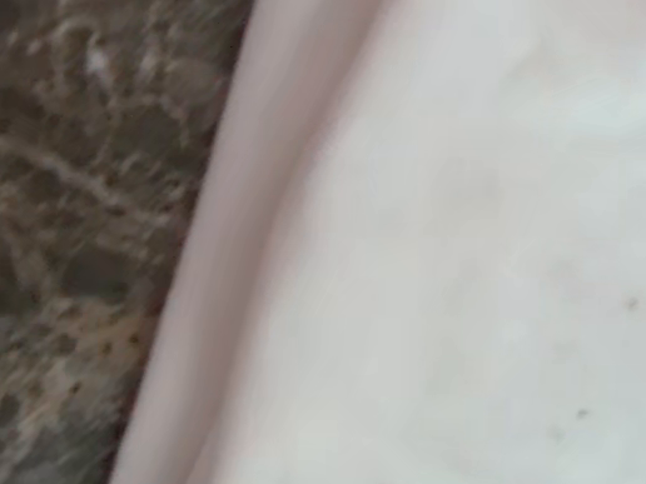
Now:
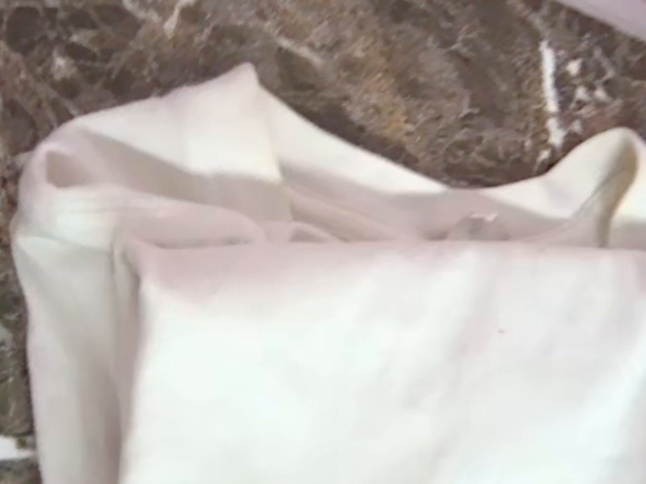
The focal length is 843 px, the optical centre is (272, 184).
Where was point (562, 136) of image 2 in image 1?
out of view
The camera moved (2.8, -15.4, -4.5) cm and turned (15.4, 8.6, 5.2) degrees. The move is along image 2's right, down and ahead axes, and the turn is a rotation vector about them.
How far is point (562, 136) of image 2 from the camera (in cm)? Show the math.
In image 1: out of view, so can't triangulate
Estimated depth ≈ 32.2 cm
